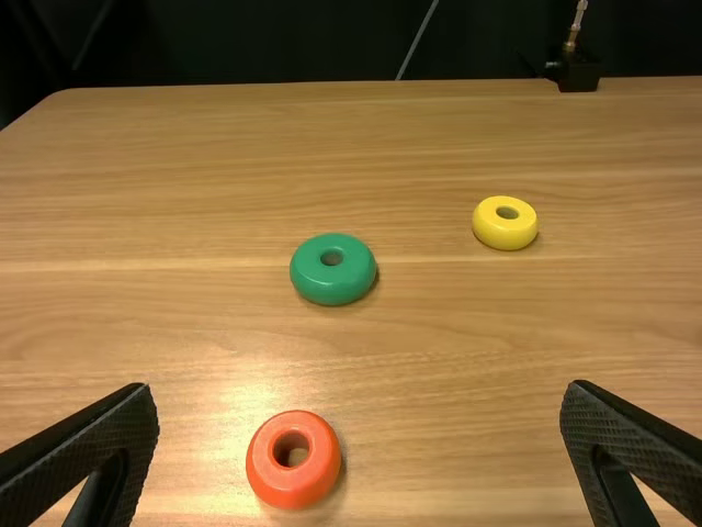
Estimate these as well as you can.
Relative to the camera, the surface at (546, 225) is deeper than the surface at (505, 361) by 92 mm.
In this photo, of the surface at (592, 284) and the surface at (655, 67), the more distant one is the surface at (655, 67).
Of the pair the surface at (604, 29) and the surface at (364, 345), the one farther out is the surface at (604, 29).
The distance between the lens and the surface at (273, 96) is 541 mm.
